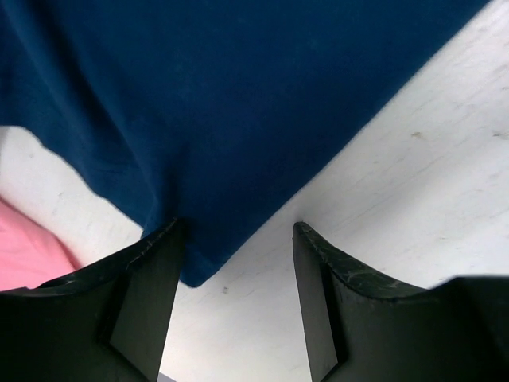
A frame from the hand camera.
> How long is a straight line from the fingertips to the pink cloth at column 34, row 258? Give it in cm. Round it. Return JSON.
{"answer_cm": 15}
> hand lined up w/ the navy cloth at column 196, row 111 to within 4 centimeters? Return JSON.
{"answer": false}
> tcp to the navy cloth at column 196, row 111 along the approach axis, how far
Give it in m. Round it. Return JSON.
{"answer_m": 0.02}
